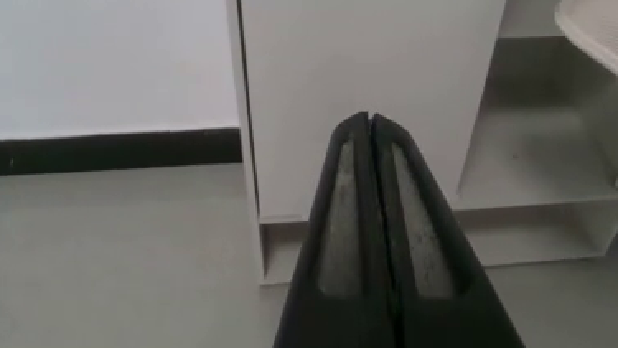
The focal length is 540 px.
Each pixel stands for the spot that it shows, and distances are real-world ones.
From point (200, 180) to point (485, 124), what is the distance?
467 mm

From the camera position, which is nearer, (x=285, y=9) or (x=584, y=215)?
(x=285, y=9)

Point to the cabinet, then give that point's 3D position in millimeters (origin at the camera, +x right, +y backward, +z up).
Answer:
(378, 0), at (63, -490, 161)

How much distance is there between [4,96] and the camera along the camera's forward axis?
2.698 ft

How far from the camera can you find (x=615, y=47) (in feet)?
1.32

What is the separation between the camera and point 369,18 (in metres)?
0.50

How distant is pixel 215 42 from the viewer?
797mm

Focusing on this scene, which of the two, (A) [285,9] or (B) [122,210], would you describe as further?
(B) [122,210]

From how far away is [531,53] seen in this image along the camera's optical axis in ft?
2.85

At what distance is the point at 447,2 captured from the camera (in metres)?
0.50

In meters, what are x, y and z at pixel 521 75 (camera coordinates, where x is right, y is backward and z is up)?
(0.355, -0.881, 0.166)

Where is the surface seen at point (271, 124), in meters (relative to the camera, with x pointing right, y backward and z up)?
(-0.041, -0.569, 0.053)

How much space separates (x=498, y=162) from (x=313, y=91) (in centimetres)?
35.3

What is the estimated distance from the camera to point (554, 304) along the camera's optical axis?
2.540 feet

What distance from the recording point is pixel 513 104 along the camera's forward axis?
84.2 centimetres

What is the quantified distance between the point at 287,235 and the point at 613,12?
0.53 metres

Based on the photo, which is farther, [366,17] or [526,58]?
[526,58]

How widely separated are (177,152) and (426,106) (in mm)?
483
